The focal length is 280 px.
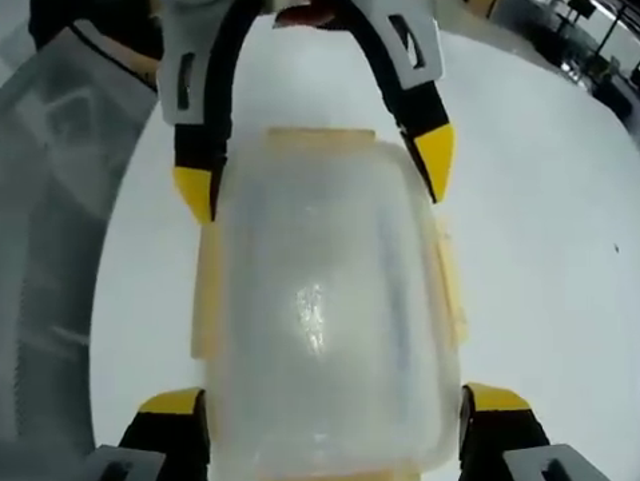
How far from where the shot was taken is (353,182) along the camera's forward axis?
0.17 metres

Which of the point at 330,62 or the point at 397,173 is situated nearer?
the point at 397,173

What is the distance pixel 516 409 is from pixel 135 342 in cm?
22.5

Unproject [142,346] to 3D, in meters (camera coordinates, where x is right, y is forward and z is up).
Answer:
(-0.129, 0.164, -0.074)

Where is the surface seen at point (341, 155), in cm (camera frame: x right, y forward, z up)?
(1.3, 17.5, 5.4)

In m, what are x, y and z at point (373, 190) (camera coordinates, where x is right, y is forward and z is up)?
(0.032, 0.167, 0.031)

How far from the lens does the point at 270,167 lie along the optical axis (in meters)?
0.17

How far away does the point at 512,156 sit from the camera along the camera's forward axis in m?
0.26

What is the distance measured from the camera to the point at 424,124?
11.0 cm

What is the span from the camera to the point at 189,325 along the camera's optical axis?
17.4cm

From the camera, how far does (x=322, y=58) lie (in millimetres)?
319

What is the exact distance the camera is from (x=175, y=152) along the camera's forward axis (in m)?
0.12

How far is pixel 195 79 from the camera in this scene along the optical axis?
10.2 cm

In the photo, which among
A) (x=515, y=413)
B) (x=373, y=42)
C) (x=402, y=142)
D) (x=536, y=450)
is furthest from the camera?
(x=402, y=142)

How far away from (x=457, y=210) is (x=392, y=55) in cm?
16.5

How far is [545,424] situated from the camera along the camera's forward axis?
14.1 cm

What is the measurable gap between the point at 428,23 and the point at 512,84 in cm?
44.4

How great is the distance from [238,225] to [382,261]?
8.5 centimetres

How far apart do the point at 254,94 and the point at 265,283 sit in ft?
0.76

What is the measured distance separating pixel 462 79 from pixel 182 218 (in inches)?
16.00

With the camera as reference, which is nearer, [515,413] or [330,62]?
[515,413]

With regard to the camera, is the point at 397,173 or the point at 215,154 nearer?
the point at 215,154

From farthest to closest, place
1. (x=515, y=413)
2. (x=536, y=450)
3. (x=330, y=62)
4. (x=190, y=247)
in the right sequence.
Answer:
(x=330, y=62), (x=190, y=247), (x=515, y=413), (x=536, y=450)
